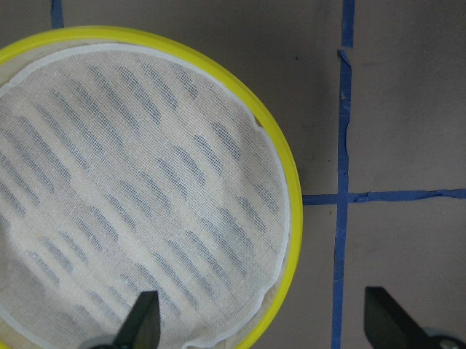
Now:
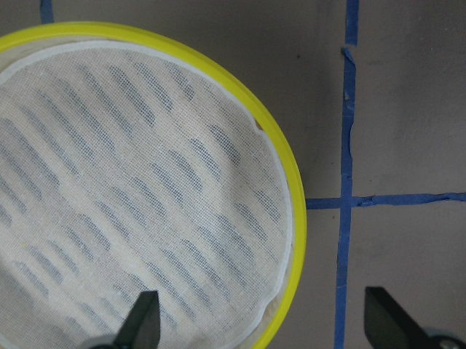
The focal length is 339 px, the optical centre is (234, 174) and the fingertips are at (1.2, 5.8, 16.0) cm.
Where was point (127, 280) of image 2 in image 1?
[134, 269]
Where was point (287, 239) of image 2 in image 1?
[285, 230]
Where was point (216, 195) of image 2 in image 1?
[218, 189]
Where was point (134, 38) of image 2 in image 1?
[141, 40]
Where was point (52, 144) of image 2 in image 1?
[65, 140]
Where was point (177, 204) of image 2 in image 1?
[181, 197]
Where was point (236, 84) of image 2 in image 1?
[237, 84]
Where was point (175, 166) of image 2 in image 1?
[180, 161]
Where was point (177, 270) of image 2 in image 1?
[181, 259]
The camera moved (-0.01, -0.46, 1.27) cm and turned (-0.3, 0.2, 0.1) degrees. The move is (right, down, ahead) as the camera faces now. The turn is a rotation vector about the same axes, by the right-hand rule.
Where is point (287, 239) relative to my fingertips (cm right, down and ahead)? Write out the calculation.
Match in image 1: (285, 230)
Lens distortion: small
Corrected for the turn = (285, 230) rotated by (0.3, -0.2, -0.1) degrees = (284, 228)
Shift in y = 228 − 239 = -11 px
Pixels from centre = 228 − 174 = 54 px
Depth = (focal length × move down − pixels from centre × move ahead) ÷ shift = (339 × (-0.46) − 54 × 1.27) ÷ (-11) = (-155.94 − 68.58) ÷ (-11) = -224.52 ÷ (-11) = 20.4 cm
Right of the camera = (x − centre x) × depth ÷ focal length = (287 − 234) × 20.4 ÷ 339 = 3.2 cm
Down from the camera = (y − centre y) × depth ÷ focal length = (239 − 174) × 20.4 ÷ 339 = 3.9 cm
From the fingertips = (right, down, depth) − fingertips = (3.2, 3.9, 20.4) − (1.2, 5.8, 16.0) = (2.0, -1.9, 4.4) cm
Between the fingers? no
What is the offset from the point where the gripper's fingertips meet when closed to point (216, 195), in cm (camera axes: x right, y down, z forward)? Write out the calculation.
Match in image 1: (218, 189)
Lens distortion: small
Corrected for the turn = (218, 189) rotated by (0.3, -0.2, -0.1) degrees = (217, 187)
Shift in y = 187 − 195 = -8 px, too small to triangulate
Depth by eye ≈ 21.0 cm
Right of the camera = (x − centre x) × depth ÷ focal length = (216 − 234) × 21.0 ÷ 339 = -1.1 cm
Down from the camera = (y − centre y) × depth ÷ focal length = (195 − 174) × 21.0 ÷ 339 = 1.3 cm
From the fingertips = (right, down, depth) − fingertips = (-1.1, 1.3, 21.0) − (1.2, 5.8, 16.0) = (-2.3, -4.5, 5.0) cm
Between the fingers? no
